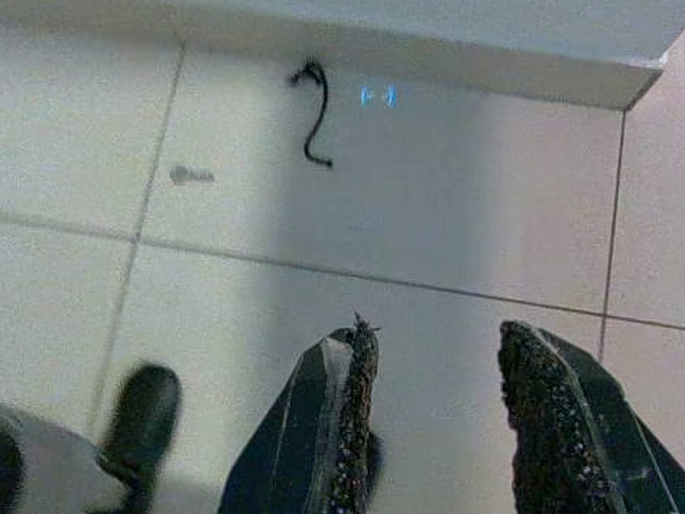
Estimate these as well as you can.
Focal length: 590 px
**Question:** Say the depth of the surface at 580,474. Tell me briefly.
**Answer:** Close to 7.1 cm.

**Question:** I'm checking: the surface at 98,341 further than 200 cm from the camera? Write 1 for yes and 0 for no.
**Answer:** 0

**Question:** What's the distance to the surface at 548,147 from the camera position? Tell me briefly.
**Answer:** 71.7 cm.

**Question:** Which is more close to camera, the surface at 619,510 or the surface at 412,254? Tell me briefly.
**Answer:** Closer: the surface at 619,510

